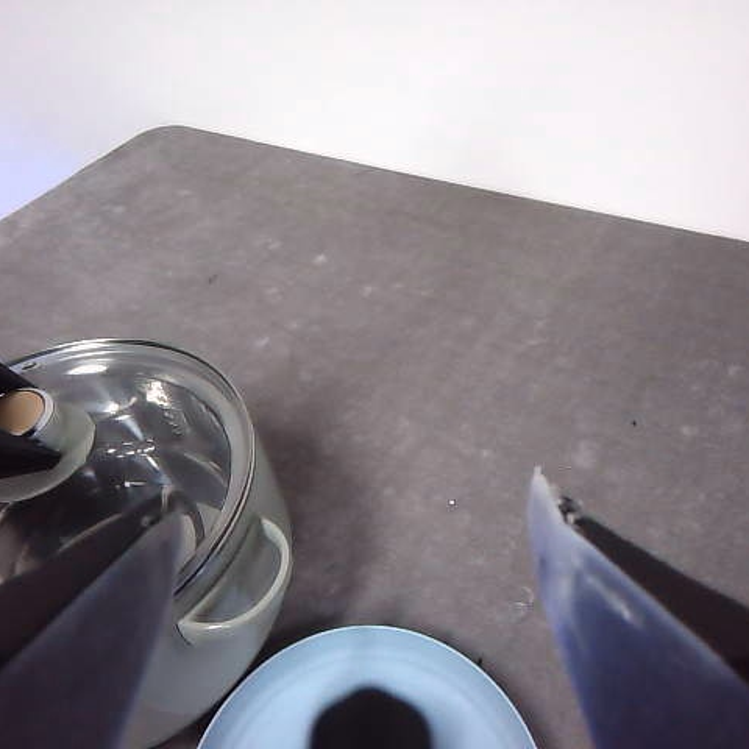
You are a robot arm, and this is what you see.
The end effector points straight at the plate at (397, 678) after shifting 2.4 cm right and 26.3 cm down.
In the left-right direction, the lid at (170, 422) is displaced from the claw by 13.2 cm left.
Depth-wise, along the approach, the plate lies in front of the fingers by 22.4 cm.
The approach depth from the fingertips to the lid at (170, 422) is about 33.6 cm.
